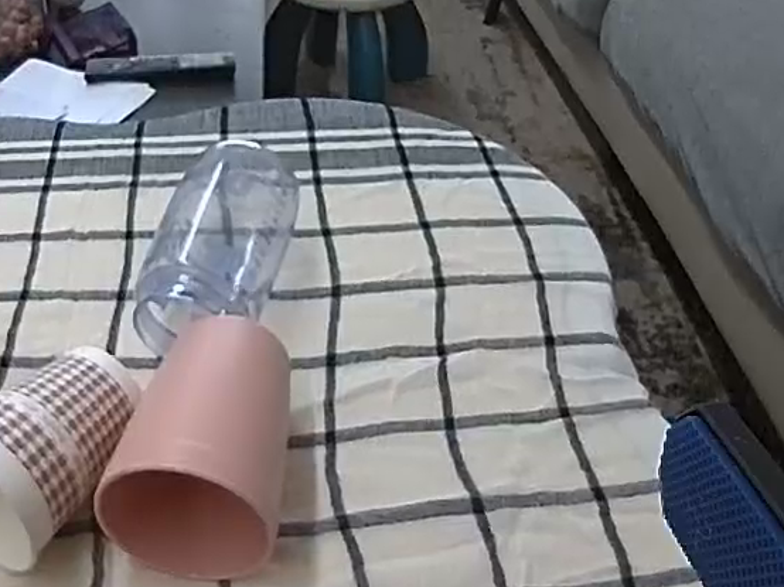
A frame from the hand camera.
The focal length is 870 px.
- Should someone behind the camera, looking the same way, grab the pink cup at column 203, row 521 with their right or left hand to avoid reaching across their body?
a) right
b) left
- b)
- Which image half, right or left, should the arm drop a lid in so it is on the other side from the pink cup?
a) right
b) left
- a)
